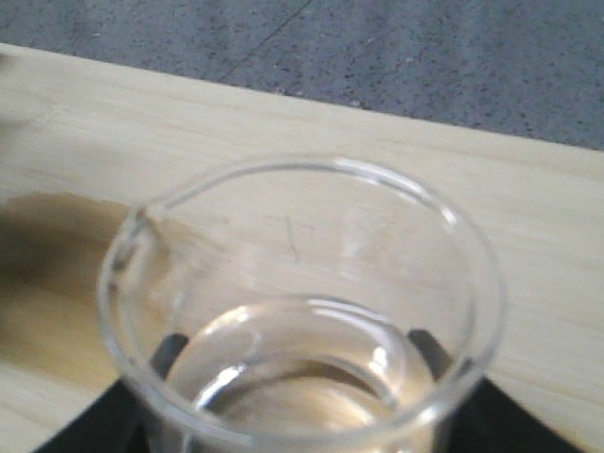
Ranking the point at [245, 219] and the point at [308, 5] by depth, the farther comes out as the point at [308, 5].
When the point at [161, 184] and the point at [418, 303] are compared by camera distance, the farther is the point at [161, 184].
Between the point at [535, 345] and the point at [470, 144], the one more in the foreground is the point at [535, 345].
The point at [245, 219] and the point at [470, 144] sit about 81 mm from each other.
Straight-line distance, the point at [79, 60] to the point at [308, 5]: 146 mm.
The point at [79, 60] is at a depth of 268 mm.
